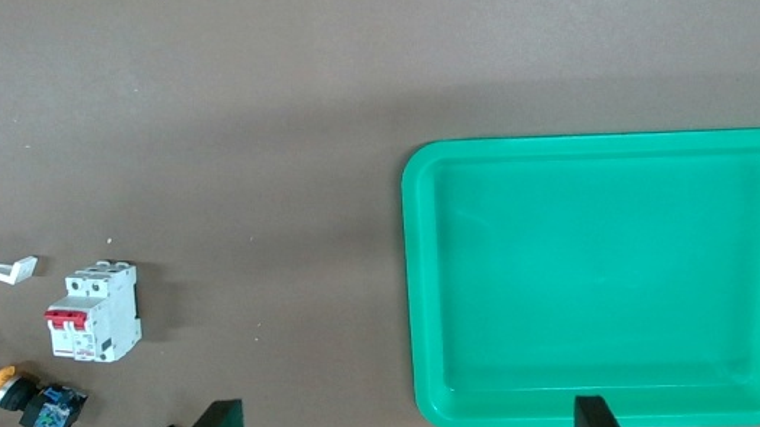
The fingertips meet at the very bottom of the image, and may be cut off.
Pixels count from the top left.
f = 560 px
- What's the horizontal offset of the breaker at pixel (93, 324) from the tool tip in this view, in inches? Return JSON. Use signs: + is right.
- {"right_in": -10.8}
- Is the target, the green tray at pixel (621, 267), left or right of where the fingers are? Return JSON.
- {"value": "right"}
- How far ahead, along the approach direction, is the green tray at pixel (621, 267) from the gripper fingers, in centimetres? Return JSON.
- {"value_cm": 32.0}
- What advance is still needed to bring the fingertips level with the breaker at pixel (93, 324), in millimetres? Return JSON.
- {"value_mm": 285}
